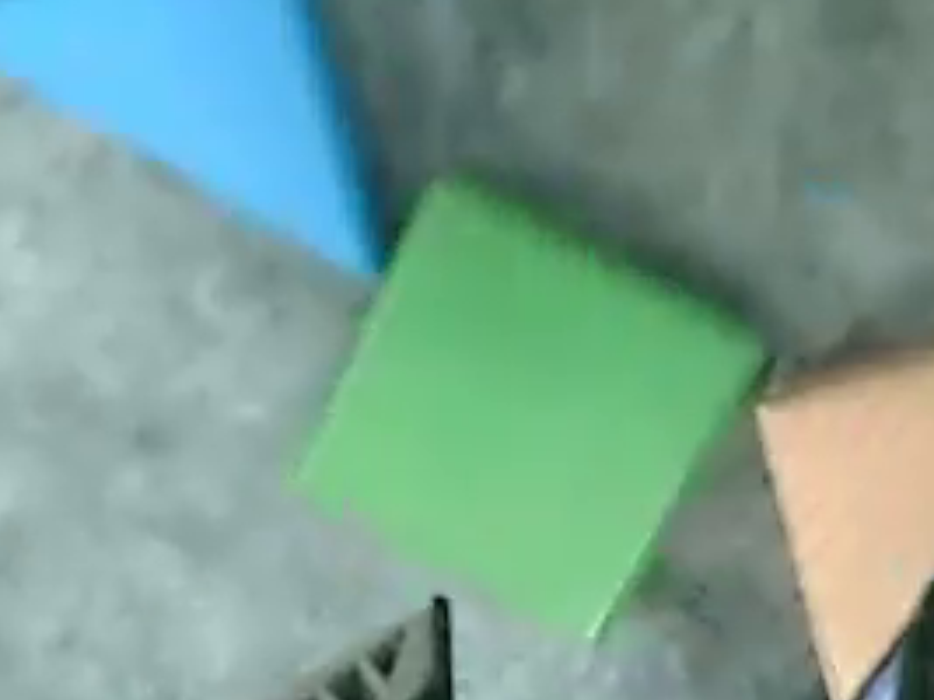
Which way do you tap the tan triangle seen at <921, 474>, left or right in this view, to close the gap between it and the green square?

left

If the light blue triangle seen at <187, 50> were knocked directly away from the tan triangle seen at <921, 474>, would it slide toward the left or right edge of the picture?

left

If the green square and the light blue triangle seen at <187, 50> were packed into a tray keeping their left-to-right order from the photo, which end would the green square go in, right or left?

right

